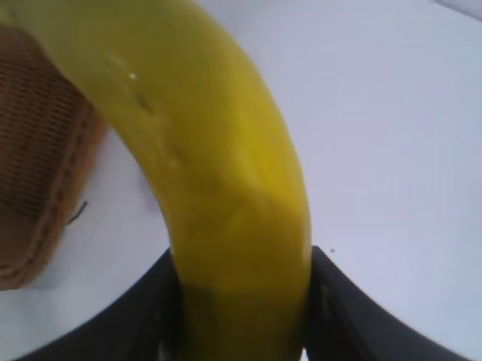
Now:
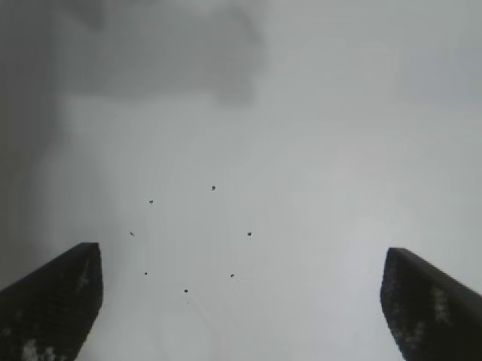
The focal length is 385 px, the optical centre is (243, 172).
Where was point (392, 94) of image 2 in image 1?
out of view
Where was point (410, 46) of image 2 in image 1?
out of view
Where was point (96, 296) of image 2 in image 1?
on the gripper
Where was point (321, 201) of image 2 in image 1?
[413, 281]
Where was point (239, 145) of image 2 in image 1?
[360, 212]
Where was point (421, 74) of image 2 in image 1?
out of view
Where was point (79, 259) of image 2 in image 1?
on the gripper
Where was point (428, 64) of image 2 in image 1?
out of view
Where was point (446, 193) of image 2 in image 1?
out of view
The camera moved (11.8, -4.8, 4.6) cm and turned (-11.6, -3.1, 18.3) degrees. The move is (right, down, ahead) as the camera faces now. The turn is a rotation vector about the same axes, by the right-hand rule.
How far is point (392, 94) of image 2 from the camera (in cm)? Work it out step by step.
In image 1: out of view, so can't triangulate
Depth ≈ 27.2 cm
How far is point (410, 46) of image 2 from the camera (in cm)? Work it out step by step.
In image 1: out of view, so can't triangulate
Depth ≈ 26.6 cm
